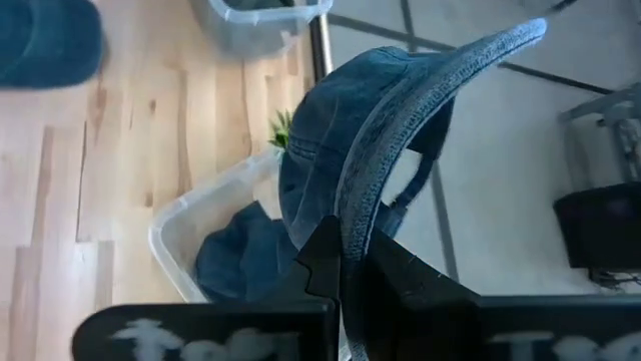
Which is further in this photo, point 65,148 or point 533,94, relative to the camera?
point 533,94

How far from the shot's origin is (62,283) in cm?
39.5

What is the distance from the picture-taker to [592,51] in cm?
312.2

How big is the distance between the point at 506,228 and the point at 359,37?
4.986 ft

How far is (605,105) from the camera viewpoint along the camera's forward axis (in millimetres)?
2472

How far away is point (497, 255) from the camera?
6.543 ft

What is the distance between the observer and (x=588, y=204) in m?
2.12

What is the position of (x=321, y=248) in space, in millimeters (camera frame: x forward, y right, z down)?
(80, 1, 17)

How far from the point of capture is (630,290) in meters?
2.30

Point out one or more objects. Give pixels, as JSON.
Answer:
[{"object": "crown", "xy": [326, 159]}]

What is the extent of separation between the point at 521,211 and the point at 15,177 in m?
2.52

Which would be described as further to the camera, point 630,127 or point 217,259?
point 630,127

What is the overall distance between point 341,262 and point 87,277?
0.46 m

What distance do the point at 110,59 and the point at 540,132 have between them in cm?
286.5

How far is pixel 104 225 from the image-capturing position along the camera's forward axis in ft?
1.41

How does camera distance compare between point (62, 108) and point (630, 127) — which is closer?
point (62, 108)

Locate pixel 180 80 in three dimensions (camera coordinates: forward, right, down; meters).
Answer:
(0.519, -0.220, -0.158)

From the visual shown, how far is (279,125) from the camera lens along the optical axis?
22.66 inches
